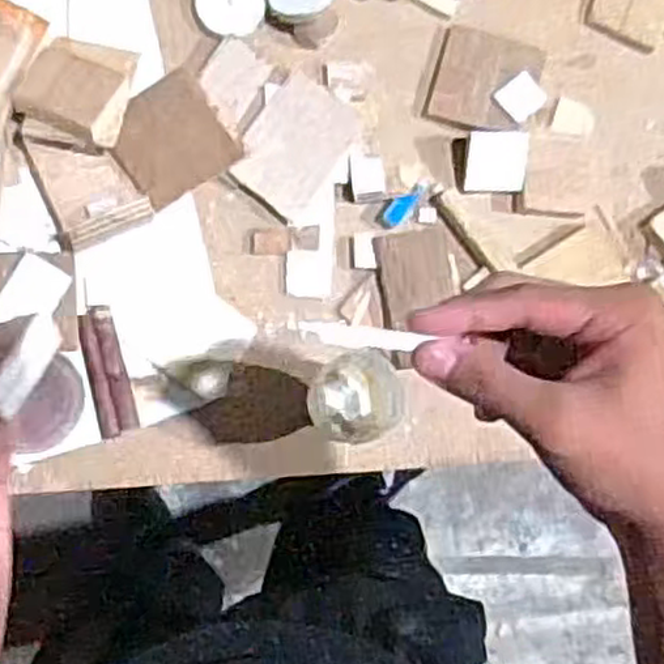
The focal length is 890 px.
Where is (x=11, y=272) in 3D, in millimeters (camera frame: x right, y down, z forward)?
(-240, -45, 651)

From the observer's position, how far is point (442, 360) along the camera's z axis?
0.368 metres

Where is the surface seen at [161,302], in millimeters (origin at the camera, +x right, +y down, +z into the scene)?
(-136, -23, 698)

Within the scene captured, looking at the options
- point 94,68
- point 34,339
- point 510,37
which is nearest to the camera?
point 34,339

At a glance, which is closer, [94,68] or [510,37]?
[94,68]

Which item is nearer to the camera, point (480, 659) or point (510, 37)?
point (480, 659)

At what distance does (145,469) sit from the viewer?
26.66 inches

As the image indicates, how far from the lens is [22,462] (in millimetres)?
665

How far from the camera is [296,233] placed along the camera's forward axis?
2.384 ft

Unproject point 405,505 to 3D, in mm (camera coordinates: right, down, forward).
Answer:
(122, 291, 1492)

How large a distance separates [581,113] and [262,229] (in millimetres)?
295

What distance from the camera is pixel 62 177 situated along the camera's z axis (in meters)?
0.674

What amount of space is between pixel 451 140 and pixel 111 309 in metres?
0.318

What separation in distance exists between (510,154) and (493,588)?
3.147ft

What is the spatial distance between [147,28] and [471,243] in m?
0.313

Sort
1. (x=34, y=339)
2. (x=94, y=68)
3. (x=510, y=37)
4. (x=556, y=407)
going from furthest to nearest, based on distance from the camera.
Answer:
1. (x=510, y=37)
2. (x=94, y=68)
3. (x=556, y=407)
4. (x=34, y=339)

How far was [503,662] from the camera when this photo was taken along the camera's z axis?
4.923 ft

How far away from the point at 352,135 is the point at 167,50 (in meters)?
0.162

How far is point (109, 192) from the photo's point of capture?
0.671m

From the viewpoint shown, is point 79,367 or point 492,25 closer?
point 79,367

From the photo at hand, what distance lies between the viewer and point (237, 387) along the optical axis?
705 mm

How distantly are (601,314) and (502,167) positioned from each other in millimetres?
416

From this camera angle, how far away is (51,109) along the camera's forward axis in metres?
0.635
